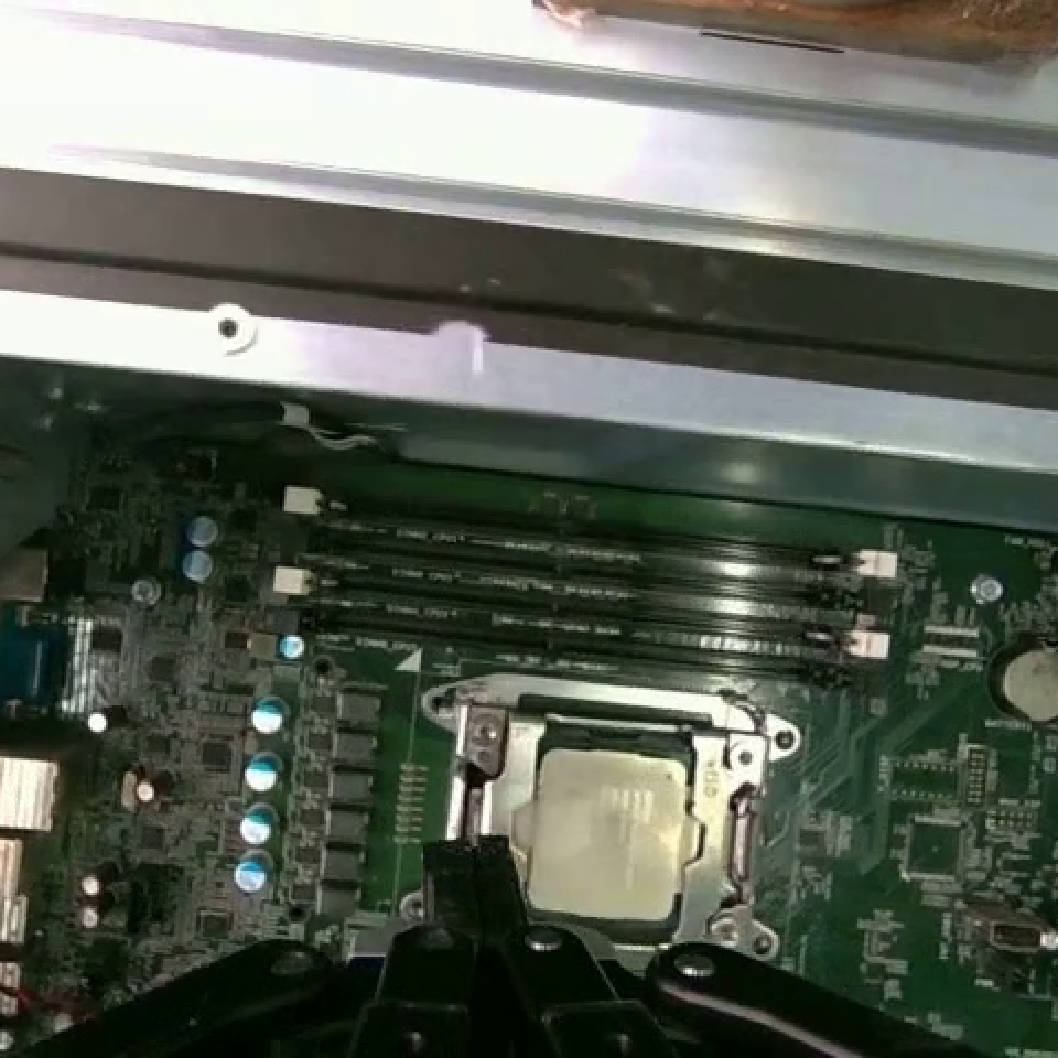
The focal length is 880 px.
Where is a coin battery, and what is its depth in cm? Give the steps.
Position in the image: (1034, 677)
Edge pixels: (1035, 646), (1035, 724)
Apparent span = 724 − 646 = 78 px
True span ≈ 2.1 cm
Depth = focal length × true span ÷ apparent span = 880 × 2.1 ÷ 78 = 23.7 cm
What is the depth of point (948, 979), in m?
0.24
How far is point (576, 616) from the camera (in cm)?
23.5
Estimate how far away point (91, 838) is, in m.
0.23
